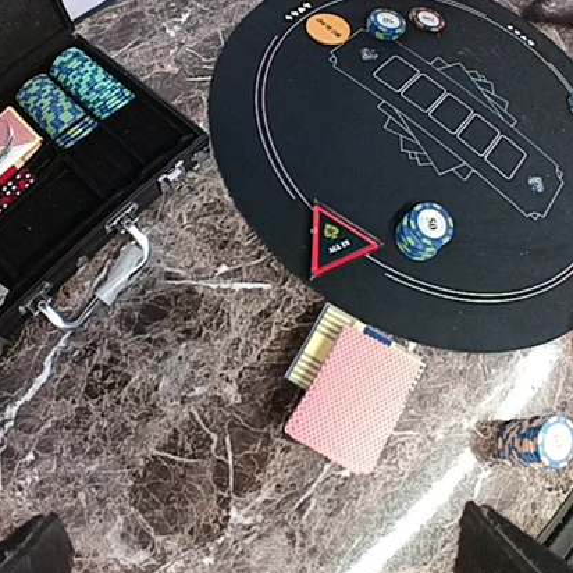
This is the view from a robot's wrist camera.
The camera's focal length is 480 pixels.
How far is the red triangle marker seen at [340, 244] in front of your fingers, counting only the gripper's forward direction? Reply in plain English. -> 30.6 cm or so.
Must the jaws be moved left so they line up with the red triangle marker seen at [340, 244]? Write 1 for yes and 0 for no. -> 0
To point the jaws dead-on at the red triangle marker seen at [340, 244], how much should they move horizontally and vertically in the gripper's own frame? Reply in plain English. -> It's 6.8 cm to the right and 3.4 cm down in the gripper's frame.
